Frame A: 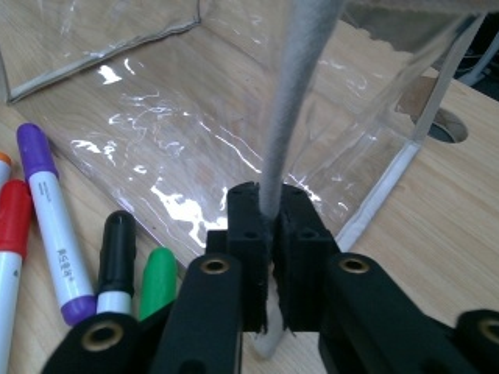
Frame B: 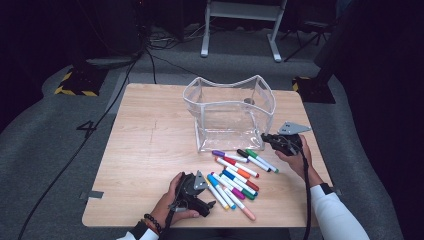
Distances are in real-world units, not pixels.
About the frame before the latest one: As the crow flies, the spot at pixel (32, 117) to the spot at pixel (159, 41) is 5.5 in.
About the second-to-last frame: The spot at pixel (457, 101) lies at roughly 12.6 in from the camera.
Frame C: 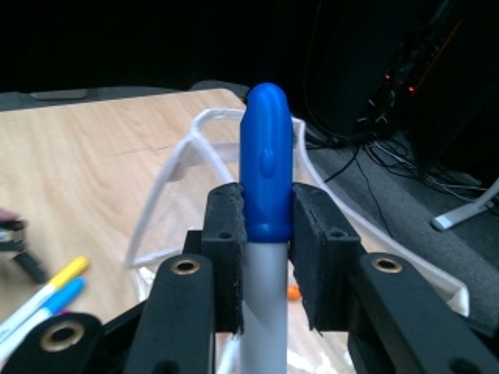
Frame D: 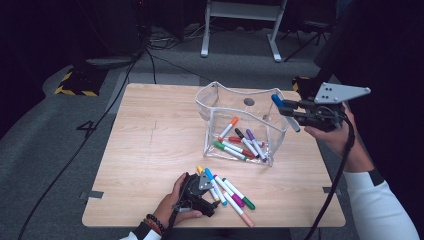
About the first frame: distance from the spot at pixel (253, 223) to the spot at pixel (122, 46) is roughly 10.9 in
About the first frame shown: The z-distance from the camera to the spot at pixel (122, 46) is 11.7 in.
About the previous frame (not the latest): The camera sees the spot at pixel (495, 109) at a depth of 68.0 in.
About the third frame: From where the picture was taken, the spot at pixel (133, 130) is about 23.1 in away.
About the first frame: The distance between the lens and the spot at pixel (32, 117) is 9.0 in.
